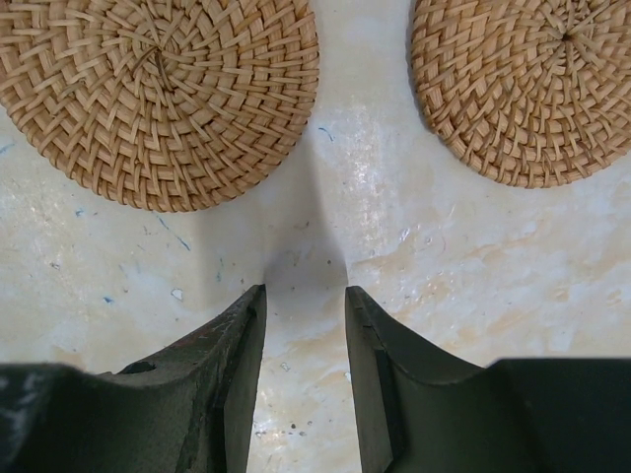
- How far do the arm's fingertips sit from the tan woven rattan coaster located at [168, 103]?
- Around 3.2 inches
